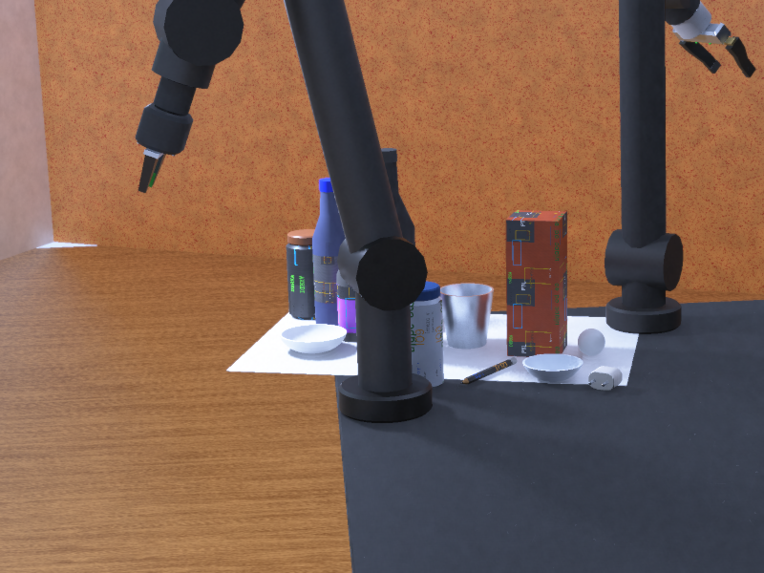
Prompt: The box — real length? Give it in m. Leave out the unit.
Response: 0.21

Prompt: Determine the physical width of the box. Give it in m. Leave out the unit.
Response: 0.09

